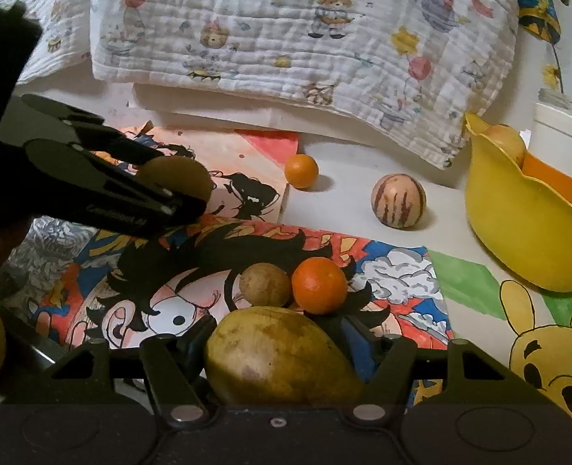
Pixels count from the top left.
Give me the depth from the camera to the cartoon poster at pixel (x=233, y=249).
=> Looks like 220 mm.
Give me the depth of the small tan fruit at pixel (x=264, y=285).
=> Looks like 172 mm.
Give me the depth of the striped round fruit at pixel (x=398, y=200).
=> Looks like 249 mm.
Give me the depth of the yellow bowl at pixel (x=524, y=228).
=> Looks like 191 mm.
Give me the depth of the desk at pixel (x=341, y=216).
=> Looks like 275 mm.
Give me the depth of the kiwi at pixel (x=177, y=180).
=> Looks like 213 mm.
